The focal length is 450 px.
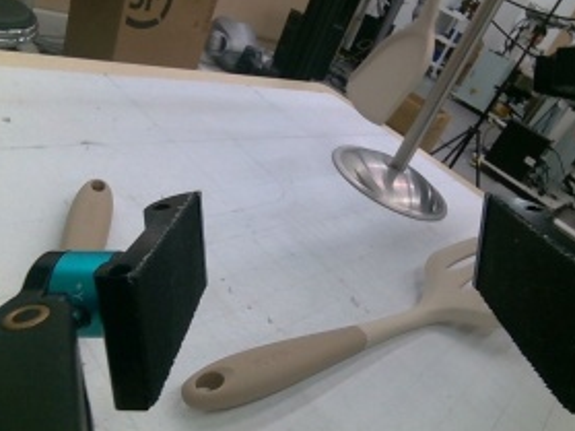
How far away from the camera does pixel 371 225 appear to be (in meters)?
0.415

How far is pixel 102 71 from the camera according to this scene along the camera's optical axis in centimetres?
45.7

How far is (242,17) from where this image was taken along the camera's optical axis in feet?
9.965

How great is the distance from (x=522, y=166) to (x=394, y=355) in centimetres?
294.5

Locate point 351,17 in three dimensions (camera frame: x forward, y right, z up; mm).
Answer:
(3476, 507, 1572)

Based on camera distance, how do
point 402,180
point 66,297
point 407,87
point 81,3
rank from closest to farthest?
point 66,297 → point 407,87 → point 402,180 → point 81,3

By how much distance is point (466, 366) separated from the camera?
30.3cm

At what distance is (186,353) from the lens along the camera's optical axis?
8.81 inches

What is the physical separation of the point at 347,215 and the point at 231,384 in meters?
0.238

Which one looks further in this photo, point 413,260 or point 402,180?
point 402,180

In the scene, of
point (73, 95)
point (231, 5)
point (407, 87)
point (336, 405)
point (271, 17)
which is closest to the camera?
point (336, 405)

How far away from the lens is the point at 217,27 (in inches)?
94.83

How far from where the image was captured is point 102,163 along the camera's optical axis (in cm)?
32.5

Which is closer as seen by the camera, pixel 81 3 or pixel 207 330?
pixel 207 330

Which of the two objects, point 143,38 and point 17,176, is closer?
point 17,176

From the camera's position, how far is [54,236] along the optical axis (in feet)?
0.828

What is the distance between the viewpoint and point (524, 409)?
29.0cm

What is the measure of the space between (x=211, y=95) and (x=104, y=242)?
12.29 inches

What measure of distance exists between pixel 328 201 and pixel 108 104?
220 millimetres

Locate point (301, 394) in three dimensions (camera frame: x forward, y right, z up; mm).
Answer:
(230, 7, -91)

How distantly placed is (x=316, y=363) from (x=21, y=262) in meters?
0.159

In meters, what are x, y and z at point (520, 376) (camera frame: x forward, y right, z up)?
(0.317, 0.167, -0.115)

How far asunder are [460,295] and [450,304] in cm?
1.4
